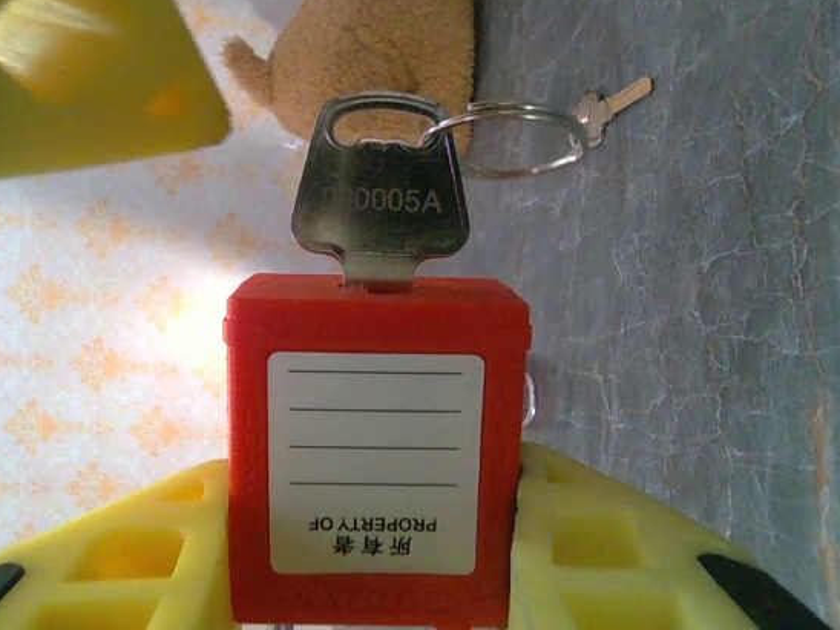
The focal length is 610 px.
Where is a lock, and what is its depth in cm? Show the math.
Position in the image: (377, 377)
Endpoints: (228, 357), (524, 361)
Span in the image = sqrt((524 - 228)^2 + (361 - 357)^2) = 296 px
Physical span ≈ 3.6 cm
Depth = focal length * physical span / span in the image = 610 * 3.6 / 296 = 7.4 cm
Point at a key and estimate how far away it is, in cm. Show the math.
Position in the image: (380, 207)
Endpoints: (303, 170), (466, 211)
Span in the image = sqrt((466 - 303)^2 + (211 - 170)^2) = 168 px
Physical span ≈ 2.3 cm
Depth = focal length * physical span / span in the image = 610 * 2.3 / 168 = 8.4 cm
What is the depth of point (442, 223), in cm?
8.1
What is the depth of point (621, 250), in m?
0.235
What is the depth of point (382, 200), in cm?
8.2
